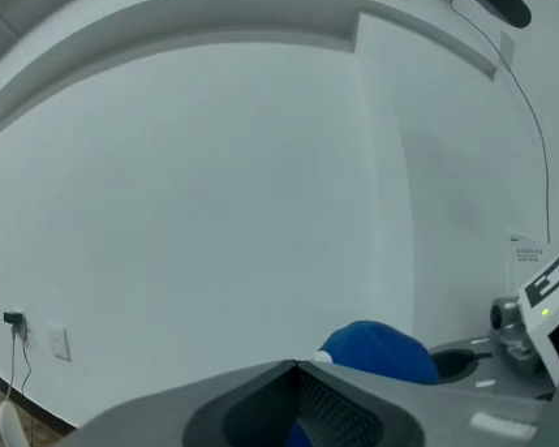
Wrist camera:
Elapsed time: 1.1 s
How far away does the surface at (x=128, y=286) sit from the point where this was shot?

It's roughly 36.4 cm from the lens.

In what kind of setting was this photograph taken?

An indoor room with plain, pale walls

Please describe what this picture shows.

The picture shows a wide view of pale indoor walls, with a grey and black gripper at the bottom, a rounded blue object behind it, metallic equipment at the right, and an outlet with cords at the lower left.

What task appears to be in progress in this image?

No specific task is clearly evident, as the view is mostly of a blank wall with part of a gripper in the foreground.

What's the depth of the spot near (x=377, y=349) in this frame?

The camera is 11.1 cm from the spot near (x=377, y=349).

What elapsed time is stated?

The stated elapsed time is 1.1 s.

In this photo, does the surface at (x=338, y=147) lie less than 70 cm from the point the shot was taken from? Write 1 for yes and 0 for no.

1

